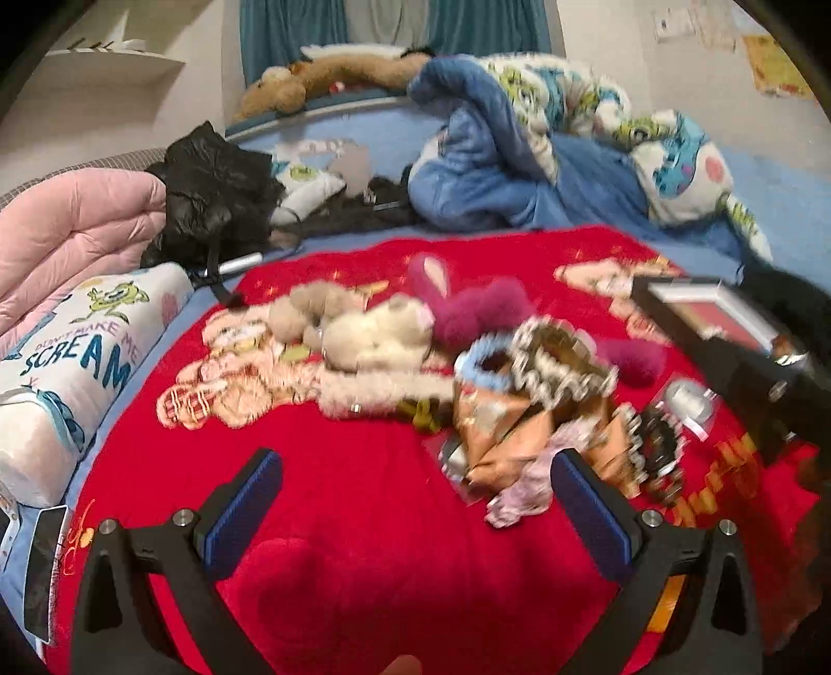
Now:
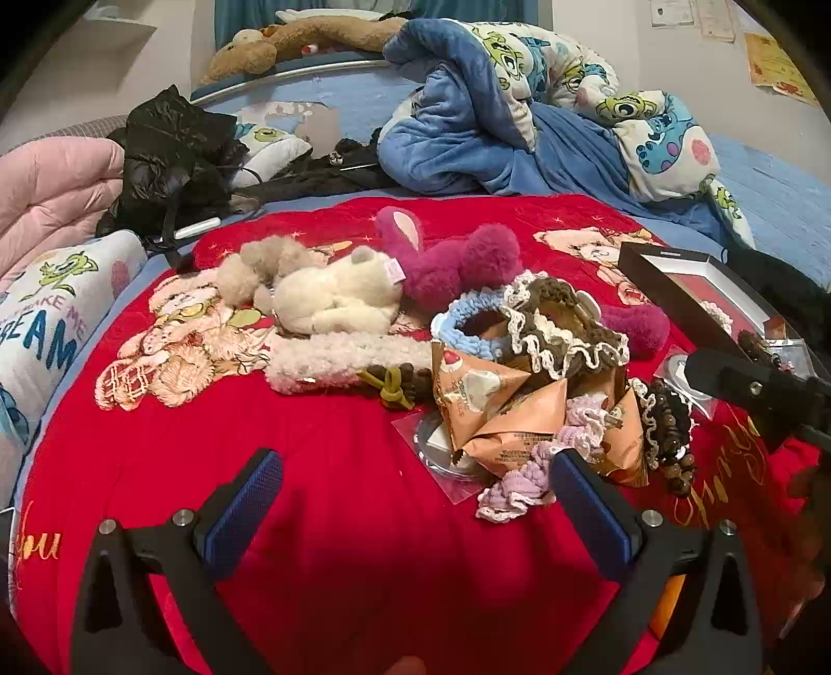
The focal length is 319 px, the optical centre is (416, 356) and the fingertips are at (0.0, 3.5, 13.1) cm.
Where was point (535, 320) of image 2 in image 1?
[537, 358]
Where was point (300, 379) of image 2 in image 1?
[348, 408]
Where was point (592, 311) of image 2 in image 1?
[588, 349]
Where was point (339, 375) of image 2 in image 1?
[380, 405]
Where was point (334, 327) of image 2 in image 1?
[375, 364]
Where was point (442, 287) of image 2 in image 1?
[465, 331]
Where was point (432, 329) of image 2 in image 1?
[456, 367]
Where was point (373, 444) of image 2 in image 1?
[404, 461]
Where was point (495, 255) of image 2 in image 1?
[505, 307]
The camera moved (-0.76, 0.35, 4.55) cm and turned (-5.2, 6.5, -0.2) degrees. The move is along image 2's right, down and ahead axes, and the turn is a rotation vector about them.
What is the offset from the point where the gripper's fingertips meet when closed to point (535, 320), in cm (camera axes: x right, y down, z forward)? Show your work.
Match in image 1: (537, 358)
Lens distortion: small
With the camera's turn undone = (537, 358) rotated by (5.2, -6.5, 0.2) degrees = (498, 330)
Disparity in x = 498 - 535 = -37 px
Pixels from centre = 498 - 416 = 82 px
Depth = (focal length * move right - pixels from centre * move ahead) / disparity = (319 * (-0.76) - 82 * 4.55) / (-37) = (-242.44 - 373.1) / (-37) = -615.54 / (-37) = 16.6 cm
Right of the camera ~ 6.6 cm
Down from the camera ~ -2.0 cm
From the fingertips = (right, down, depth) - fingertips = (6.6, -2.0, 16.6) - (0.0, 3.5, 13.1) = (6.6, -5.5, 3.5) cm
Is that point where the fingertips would close? no
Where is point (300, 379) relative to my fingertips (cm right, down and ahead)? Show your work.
Match in image 1: (348, 408)
Lens distortion: too large to triangulate
Depth by eye ~ 18.1 cm
Right of the camera ~ -6.9 cm
Down from the camera ~ 1.4 cm
From the fingertips = (right, down, depth) - fingertips = (-6.9, 1.4, 18.1) - (0.0, 3.5, 13.1) = (-6.9, -2.1, 5.0) cm
Is that point where the fingertips would close? no
